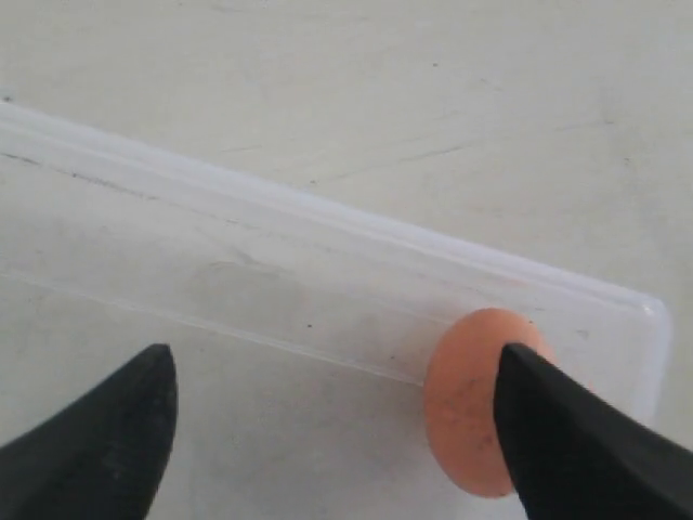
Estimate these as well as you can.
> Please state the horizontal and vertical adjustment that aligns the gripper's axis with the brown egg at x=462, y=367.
It's 3.7 cm right and 2.2 cm down in the gripper's frame.
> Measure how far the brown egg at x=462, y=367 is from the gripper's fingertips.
Around 5.7 cm to the brown egg.
